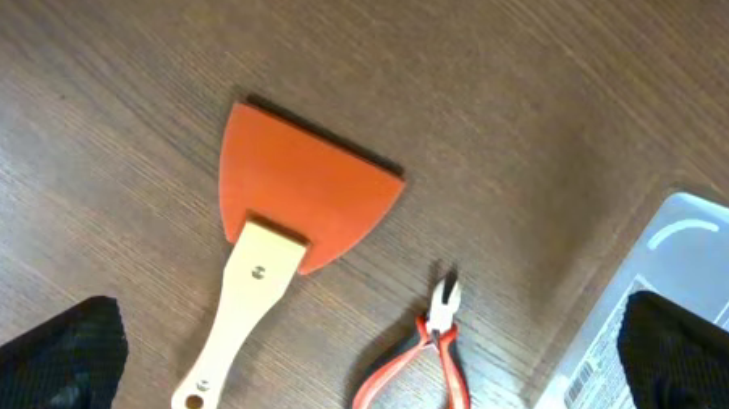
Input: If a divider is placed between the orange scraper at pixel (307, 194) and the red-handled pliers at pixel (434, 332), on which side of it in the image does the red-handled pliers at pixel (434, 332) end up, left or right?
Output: right
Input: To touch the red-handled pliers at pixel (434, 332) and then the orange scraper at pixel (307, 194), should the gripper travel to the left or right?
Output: left
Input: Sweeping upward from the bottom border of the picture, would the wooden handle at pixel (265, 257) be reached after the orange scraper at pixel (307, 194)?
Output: no
